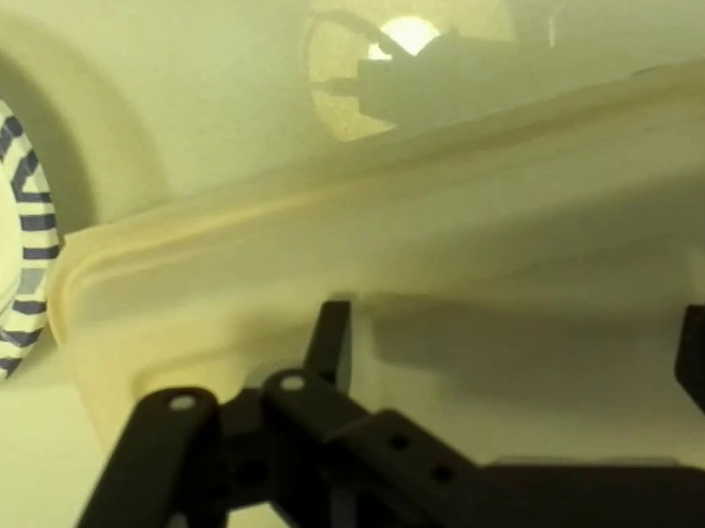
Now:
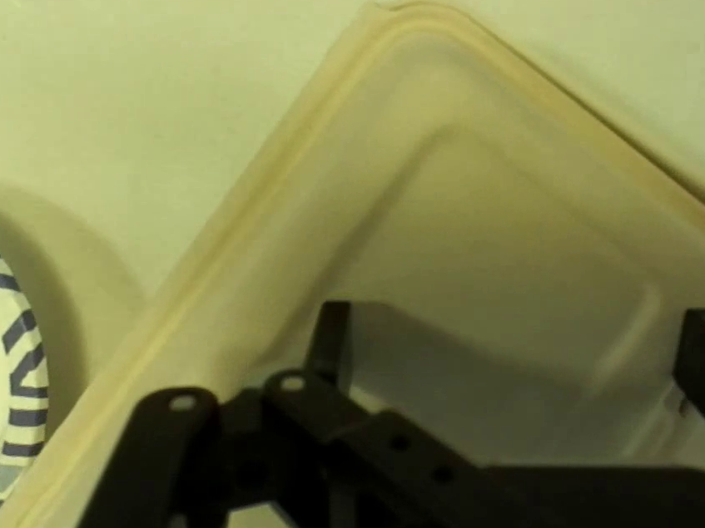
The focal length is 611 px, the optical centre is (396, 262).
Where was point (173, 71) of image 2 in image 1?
out of view
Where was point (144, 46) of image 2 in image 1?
out of view
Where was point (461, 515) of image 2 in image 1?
on the gripper
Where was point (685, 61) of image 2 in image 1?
out of view
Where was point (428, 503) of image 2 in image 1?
on the gripper
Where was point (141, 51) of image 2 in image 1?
out of view
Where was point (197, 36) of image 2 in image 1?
out of view
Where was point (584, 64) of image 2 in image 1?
out of view
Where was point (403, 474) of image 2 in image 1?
on the gripper
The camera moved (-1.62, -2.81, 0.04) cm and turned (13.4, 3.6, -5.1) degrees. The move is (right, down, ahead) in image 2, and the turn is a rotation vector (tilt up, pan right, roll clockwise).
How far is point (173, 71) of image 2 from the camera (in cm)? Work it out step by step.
Match in image 1: out of view, so can't triangulate
Depth by eye ≈ 22.7 cm
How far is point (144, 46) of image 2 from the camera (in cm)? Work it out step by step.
Match in image 1: out of view, so can't triangulate
Depth by eye ≈ 22.6 cm
